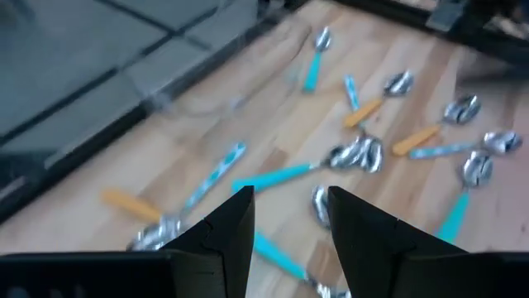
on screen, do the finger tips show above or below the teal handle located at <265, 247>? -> Above
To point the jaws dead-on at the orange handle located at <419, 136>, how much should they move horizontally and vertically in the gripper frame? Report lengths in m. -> 0.226 metres right, then 0.065 metres down
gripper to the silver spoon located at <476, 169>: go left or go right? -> Right
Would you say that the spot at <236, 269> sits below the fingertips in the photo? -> Yes
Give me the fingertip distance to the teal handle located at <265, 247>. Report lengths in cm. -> ~21.9 centimetres
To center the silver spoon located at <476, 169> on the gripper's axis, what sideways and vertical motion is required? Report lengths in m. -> 0.282 metres right, then 0.095 metres down
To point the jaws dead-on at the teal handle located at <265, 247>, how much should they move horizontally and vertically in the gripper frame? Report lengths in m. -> 0.012 metres left, then 0.154 metres down
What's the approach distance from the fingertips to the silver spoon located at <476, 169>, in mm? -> ~245 millimetres
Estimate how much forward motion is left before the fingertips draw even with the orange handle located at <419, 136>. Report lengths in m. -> ~0.302 metres
